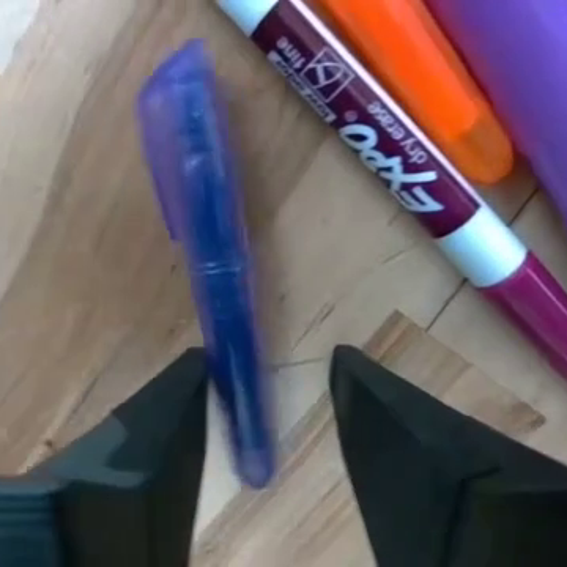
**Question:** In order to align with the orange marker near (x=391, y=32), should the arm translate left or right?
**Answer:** Right

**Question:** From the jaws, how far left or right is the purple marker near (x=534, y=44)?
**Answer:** Right 1.3 in

